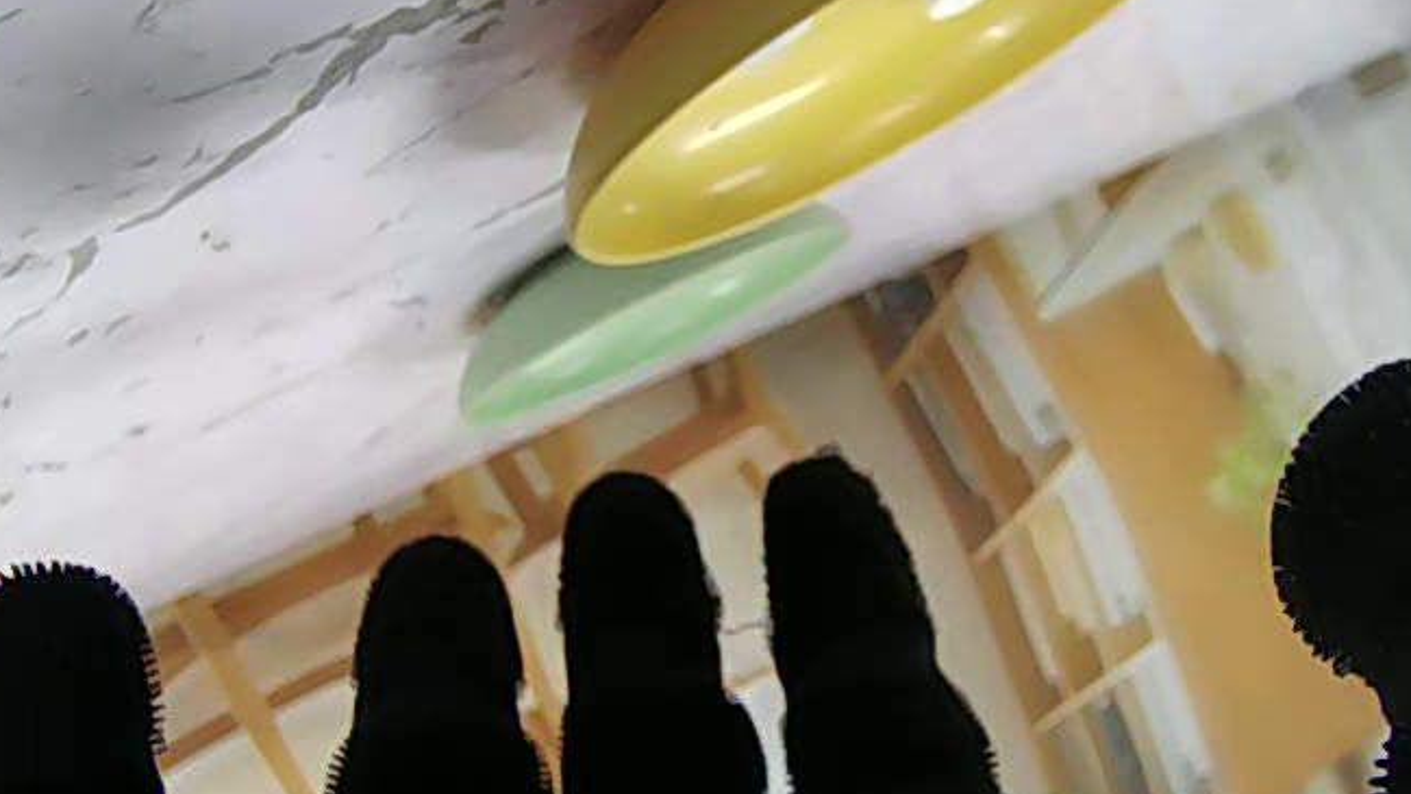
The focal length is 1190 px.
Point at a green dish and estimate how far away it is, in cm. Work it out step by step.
Position in the image: (596, 320)
Opposite edges: (466, 368), (838, 215)
Span in pixels = sqrt((838 - 466)^2 + (368 - 215)^2) = 402 px
Real span: about 8.4 cm
Distance from the camera = focal length * real span / span in pixels = 1190 * 8.4 / 402 = 24.9 cm
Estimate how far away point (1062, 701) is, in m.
0.713
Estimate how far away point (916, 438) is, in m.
0.672
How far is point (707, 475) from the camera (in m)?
0.619
